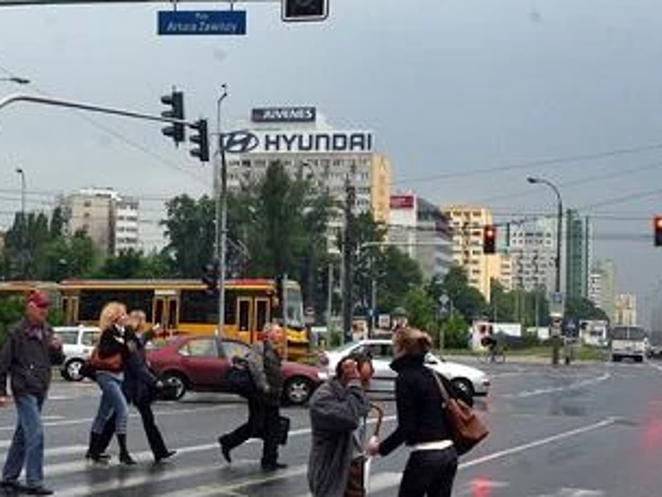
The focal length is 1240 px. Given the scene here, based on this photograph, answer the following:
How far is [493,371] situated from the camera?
54.9 metres

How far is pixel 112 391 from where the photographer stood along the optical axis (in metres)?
14.3

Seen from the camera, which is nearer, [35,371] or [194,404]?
[35,371]

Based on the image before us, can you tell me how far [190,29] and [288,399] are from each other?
11.6 meters

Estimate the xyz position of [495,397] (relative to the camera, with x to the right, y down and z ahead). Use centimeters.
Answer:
(436, 399, 3373)

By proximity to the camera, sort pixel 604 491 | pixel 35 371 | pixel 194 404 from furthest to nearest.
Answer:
1. pixel 194 404
2. pixel 604 491
3. pixel 35 371

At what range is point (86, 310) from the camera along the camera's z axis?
167 ft

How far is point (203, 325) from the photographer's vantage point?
4699cm

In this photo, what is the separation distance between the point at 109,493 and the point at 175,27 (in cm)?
883

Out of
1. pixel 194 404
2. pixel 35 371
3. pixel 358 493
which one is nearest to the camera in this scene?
pixel 358 493

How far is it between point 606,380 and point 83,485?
38.4 m

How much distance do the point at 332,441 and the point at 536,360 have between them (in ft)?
243

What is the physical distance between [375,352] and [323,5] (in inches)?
675

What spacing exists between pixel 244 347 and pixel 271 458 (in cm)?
1186

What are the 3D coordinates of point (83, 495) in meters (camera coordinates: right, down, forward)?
(-2.46, 2.47, 12.19)

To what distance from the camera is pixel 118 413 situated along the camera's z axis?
1448 centimetres

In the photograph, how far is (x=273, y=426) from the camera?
15329mm

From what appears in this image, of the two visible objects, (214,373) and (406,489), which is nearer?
(406,489)

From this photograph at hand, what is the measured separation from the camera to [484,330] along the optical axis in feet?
238

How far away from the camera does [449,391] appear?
8.53 meters

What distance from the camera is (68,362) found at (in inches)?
1478

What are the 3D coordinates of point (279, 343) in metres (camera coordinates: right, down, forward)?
(-0.67, 1.24, 16.21)
